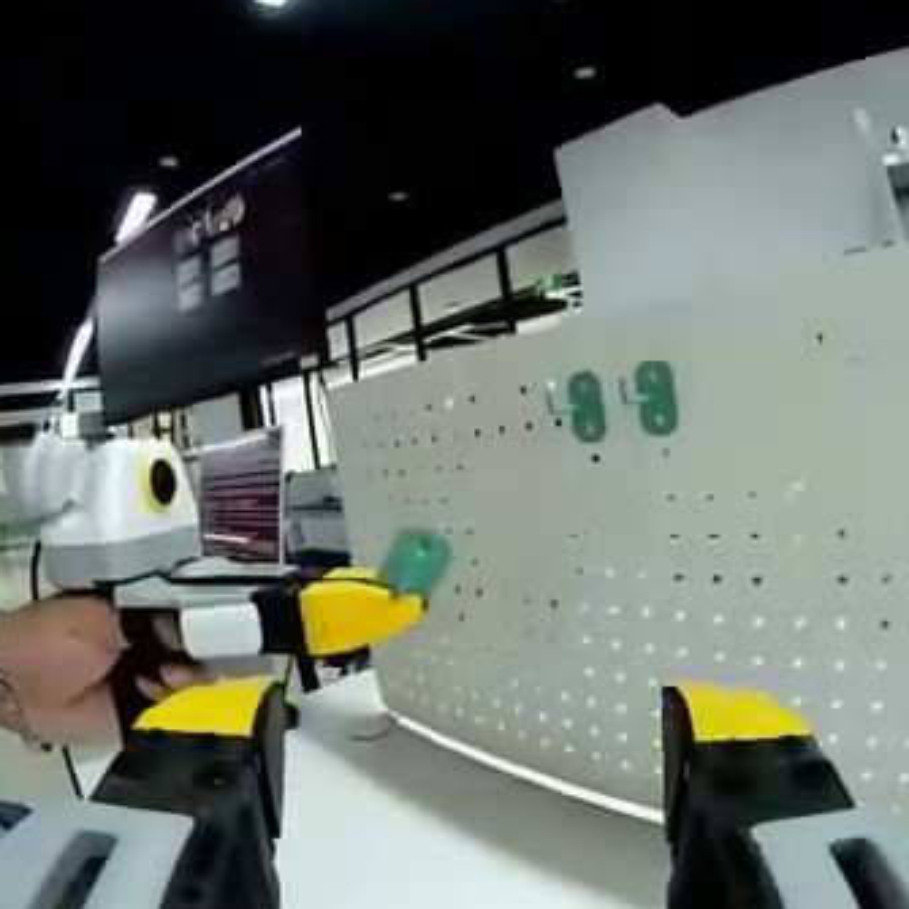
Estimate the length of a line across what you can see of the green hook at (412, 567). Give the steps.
Actual size: about 2.9 cm
Edges: (400, 592), (433, 530)
Size in pixels = sqrt((433 - 400)^2 + (592 - 530)^2) = 70 px
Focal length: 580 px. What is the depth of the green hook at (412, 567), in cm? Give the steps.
Distance = focal length * actual size / size in pixels = 580 * 2.9 / 70 = 24.0 cm
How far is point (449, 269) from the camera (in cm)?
445.9
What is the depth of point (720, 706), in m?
0.086
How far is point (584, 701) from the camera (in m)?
0.384
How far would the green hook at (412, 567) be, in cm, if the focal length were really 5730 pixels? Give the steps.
Distance = focal length * actual size / size in pixels = 5730 * 2.9 / 70 = 237.4 cm
